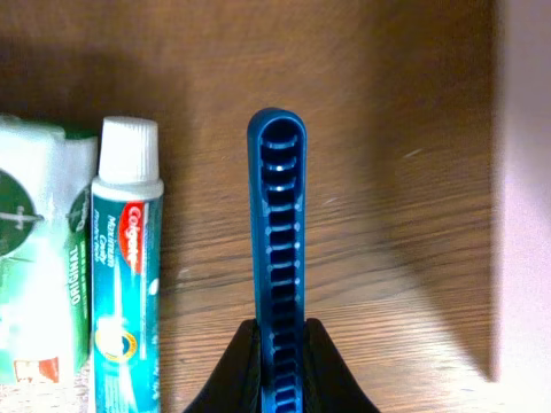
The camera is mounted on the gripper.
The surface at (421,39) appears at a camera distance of thirteen centimetres.
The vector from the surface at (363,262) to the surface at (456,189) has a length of five centimetres.
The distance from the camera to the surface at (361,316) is sixteen centimetres.
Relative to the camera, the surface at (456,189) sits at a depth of fifteen centimetres.
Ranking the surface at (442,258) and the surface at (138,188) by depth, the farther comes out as the surface at (442,258).
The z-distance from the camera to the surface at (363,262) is fifteen centimetres.
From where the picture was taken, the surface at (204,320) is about sixteen centimetres away.
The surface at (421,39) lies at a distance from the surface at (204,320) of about fourteen centimetres.
